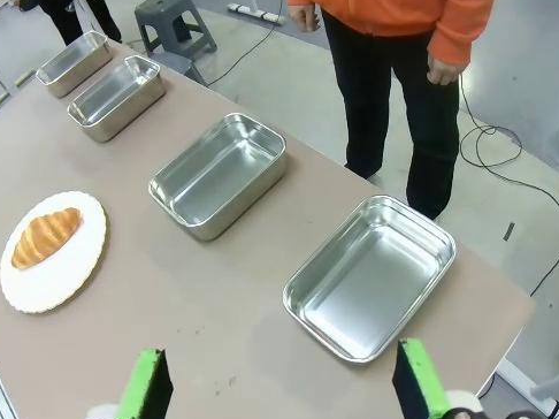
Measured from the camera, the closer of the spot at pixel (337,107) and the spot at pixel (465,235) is the spot at pixel (465,235).
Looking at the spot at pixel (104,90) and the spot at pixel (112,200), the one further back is the spot at pixel (104,90).
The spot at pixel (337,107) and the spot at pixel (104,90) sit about 1336 mm from each other.
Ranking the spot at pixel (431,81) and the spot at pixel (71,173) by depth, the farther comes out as the spot at pixel (431,81).
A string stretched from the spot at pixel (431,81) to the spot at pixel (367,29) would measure 177 mm.
